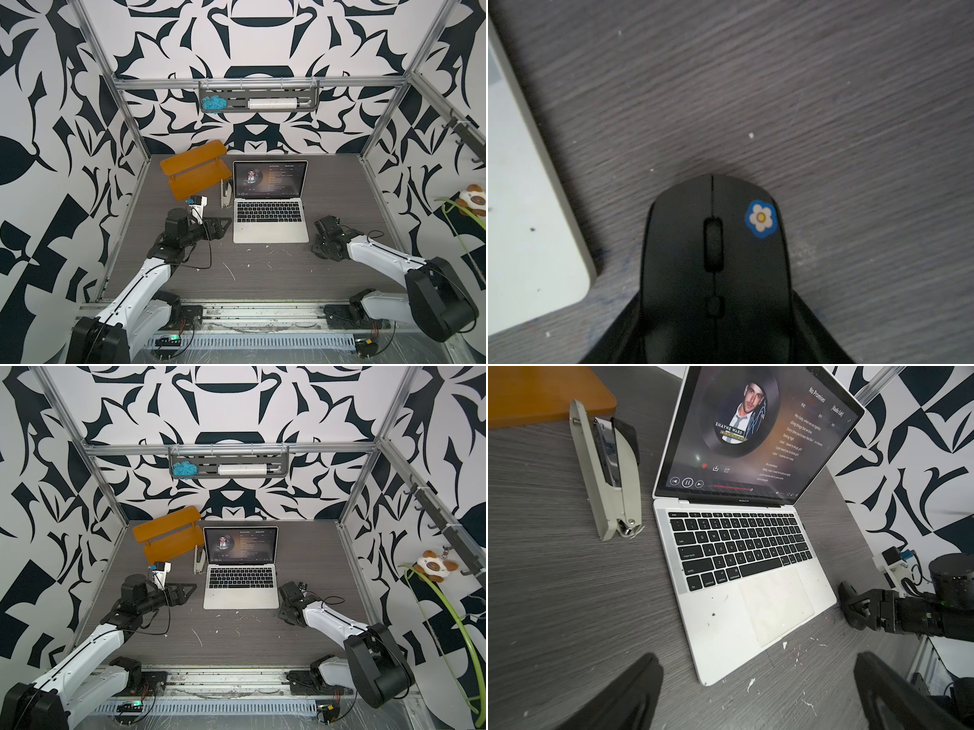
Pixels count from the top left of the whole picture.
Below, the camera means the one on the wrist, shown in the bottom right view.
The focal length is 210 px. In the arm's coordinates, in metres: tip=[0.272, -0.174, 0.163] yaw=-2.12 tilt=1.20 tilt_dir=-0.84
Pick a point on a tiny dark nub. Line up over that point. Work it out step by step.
Tiny dark nub: at (803, 527)
Going straight down, the gripper lands at: (658, 687)
Gap right in the image ≈ 0.239 m
Gap up in the image ≈ 0.297 m
Image right, in the arm's axes = (cos(yaw), sin(yaw)) = (cos(-2.12), sin(-2.12)) = (-0.522, -0.853)
Image up, in the arm's axes = (-sin(yaw), cos(yaw)) = (0.853, -0.522)
Move = gap right × image right + gap up × image up = 0.239 × (-0.522, -0.853) + 0.297 × (0.853, -0.522) = (0.129, -0.359) m
Goal = tip + move = (0.272, -0.174) + (0.129, -0.359) = (0.401, -0.533) m
Length of the move = √(0.129² + (-0.359)²) = 0.381 m
Already lined up (within 0.02 m)? 0.381 ≥ 0.02, so no
